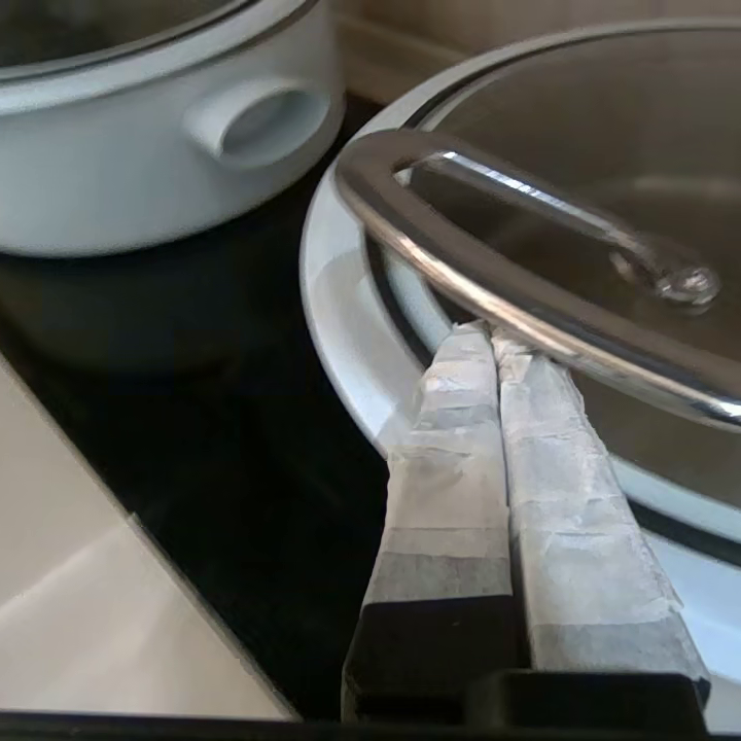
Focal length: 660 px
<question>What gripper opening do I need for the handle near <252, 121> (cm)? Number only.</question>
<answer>4.9</answer>
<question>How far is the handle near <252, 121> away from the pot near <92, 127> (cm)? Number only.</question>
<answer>8.9</answer>
